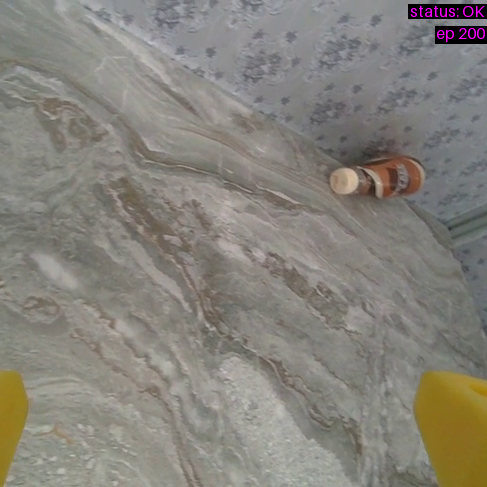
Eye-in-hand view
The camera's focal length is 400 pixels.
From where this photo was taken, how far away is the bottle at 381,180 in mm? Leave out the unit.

513

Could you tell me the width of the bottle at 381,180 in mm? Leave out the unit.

51

